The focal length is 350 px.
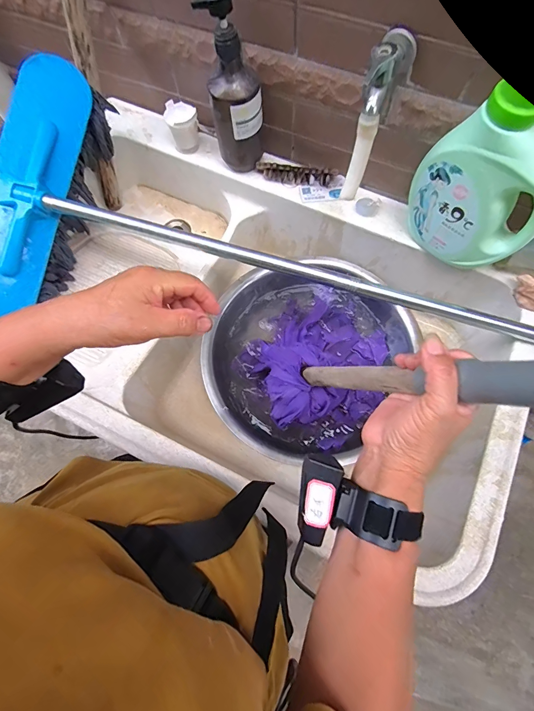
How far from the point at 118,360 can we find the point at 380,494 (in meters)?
0.487

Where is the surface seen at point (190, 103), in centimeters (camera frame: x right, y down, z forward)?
(-14.8, -48.8, 68.1)

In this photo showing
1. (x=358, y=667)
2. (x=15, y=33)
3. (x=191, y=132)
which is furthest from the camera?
(x=15, y=33)

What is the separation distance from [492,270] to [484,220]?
5.65 inches

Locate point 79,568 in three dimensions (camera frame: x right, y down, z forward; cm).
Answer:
(-10.1, 11.5, 18.9)

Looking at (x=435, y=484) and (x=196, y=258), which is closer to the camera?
(x=435, y=484)

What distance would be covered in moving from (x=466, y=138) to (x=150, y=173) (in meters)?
0.647

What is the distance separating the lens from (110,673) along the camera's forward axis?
0.518 ft

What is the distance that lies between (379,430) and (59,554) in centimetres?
23.6

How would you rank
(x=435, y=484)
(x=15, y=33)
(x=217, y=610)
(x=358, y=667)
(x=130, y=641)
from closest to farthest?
(x=130, y=641) < (x=358, y=667) < (x=217, y=610) < (x=435, y=484) < (x=15, y=33)

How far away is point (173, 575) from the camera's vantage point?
0.255 metres

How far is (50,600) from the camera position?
0.560ft

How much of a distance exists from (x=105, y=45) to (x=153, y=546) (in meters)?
0.825

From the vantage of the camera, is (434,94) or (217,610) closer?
(217,610)

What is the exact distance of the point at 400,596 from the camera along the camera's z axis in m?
0.251

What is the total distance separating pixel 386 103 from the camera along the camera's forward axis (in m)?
0.528

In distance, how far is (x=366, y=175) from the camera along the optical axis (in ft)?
2.206

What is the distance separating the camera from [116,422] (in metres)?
0.525

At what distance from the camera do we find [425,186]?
1.756 ft

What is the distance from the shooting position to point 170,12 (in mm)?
538

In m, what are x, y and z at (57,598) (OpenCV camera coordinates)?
(-0.103, 0.120, 0.173)

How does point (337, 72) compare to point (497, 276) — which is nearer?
point (337, 72)

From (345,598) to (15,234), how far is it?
67.6 cm
